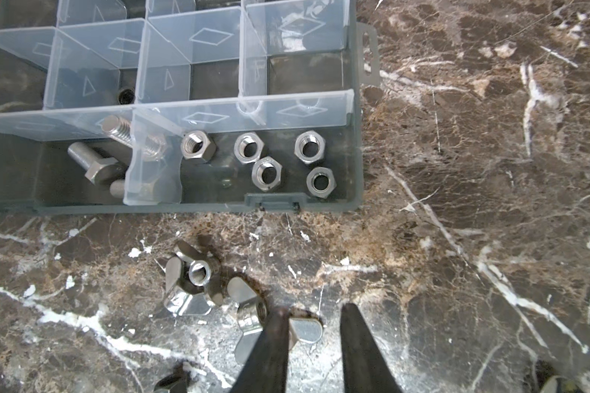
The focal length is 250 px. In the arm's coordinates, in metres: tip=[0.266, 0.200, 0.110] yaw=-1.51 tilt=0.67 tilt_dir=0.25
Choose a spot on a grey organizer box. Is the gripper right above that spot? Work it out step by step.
Grey organizer box: at (99, 47)
Going straight down, the gripper lands at: (332, 270)
Gap right in the image ≈ -0.186 m
Gap up in the image ≈ 0.167 m
Image right, in the arm's axes = (cos(yaw), sin(yaw)) = (cos(-1.51), sin(-1.51)) = (0.061, -0.998)
Image up, in the arm's axes = (-sin(yaw), cos(yaw)) = (0.998, 0.061)
Move = gap right × image right + gap up × image up = -0.186 × (0.061, -0.998) + 0.167 × (0.998, 0.061) = (0.155, 0.196) m
New position = tip + move = (0.266, 0.200) + (0.155, 0.196) = (0.421, 0.396) m
Length of the move = √(0.155² + 0.196²) = 0.250 m
Lined up (within 0.02 m)? 0.250 ≥ 0.02, so no
